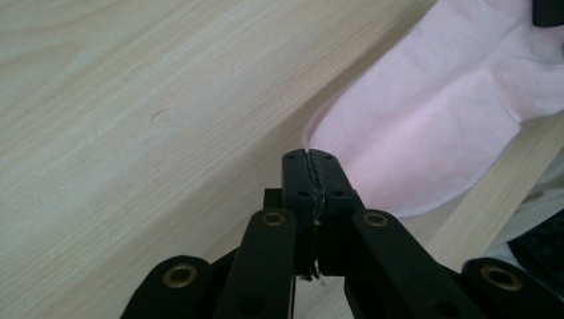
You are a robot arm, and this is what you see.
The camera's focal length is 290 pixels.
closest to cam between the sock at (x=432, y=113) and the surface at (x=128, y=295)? The surface at (x=128, y=295) is the nearer one.
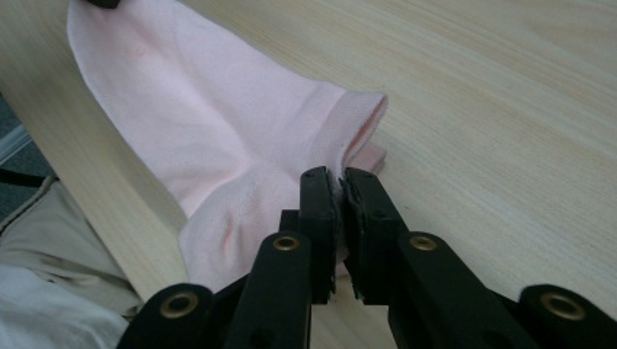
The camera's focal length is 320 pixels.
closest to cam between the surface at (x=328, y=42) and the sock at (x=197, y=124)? The sock at (x=197, y=124) is the nearer one.
